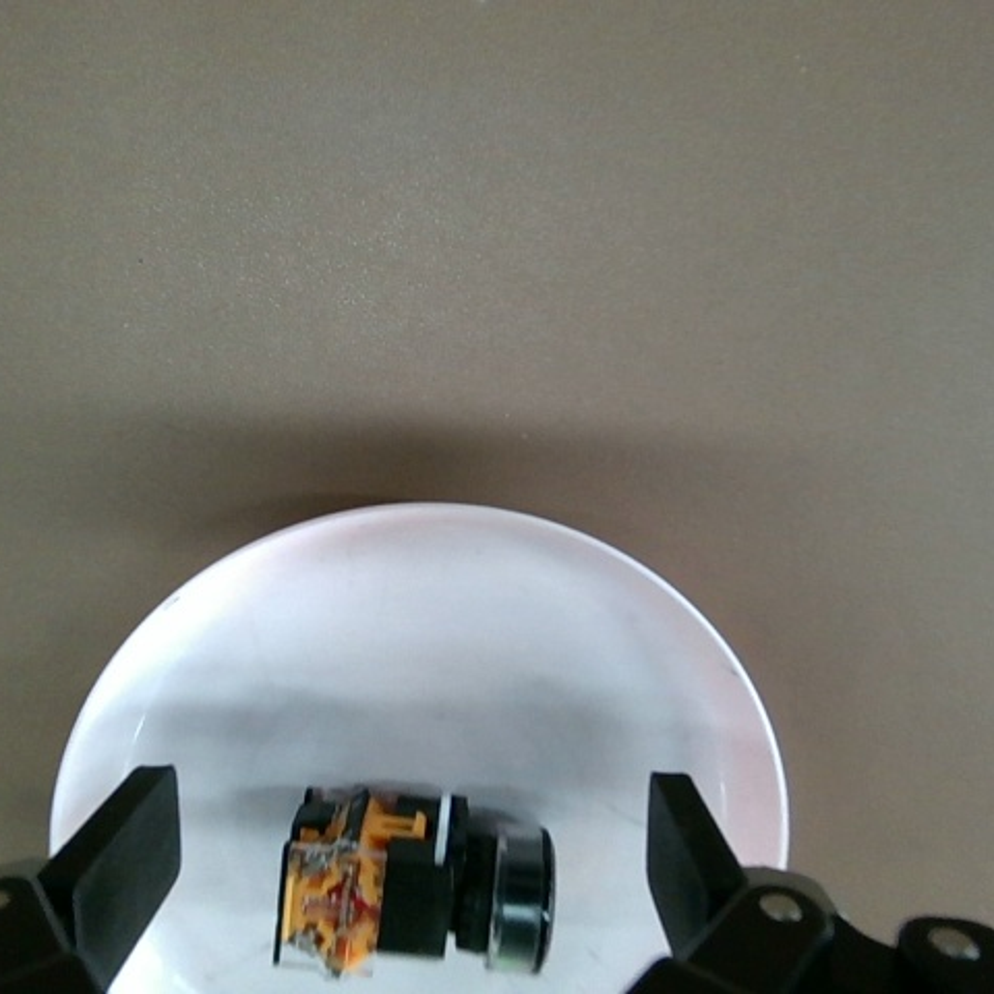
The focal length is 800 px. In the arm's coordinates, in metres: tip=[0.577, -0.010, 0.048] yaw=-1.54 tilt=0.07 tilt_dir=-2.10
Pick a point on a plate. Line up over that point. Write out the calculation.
Plate: pixel (483, 653)
Spot straight below the gripper: (419, 701)
Error right in the image ≈ 0.017 m
Error up in the image ≈ 0.013 m
Image right, in the arm's axes = (cos(yaw), sin(yaw)) = (cos(-1.54), sin(-1.54)) = (0.031, -1.000)
Image up, in the arm's axes = (-sin(yaw), cos(yaw)) = (1.000, 0.031)
Move = error right × image right + error up × image up = 0.017 × (0.031, -1.000) + 0.013 × (1.000, 0.031) = (0.014, -0.017) m
New position = tip + move = (0.577, -0.010) + (0.014, -0.017) = (0.591, -0.027) m
Distance to move = √(0.014² + (-0.017)²) = 0.022 m
Already lined up (within 0.02 m)? 0.022 ≥ 0.02, so no
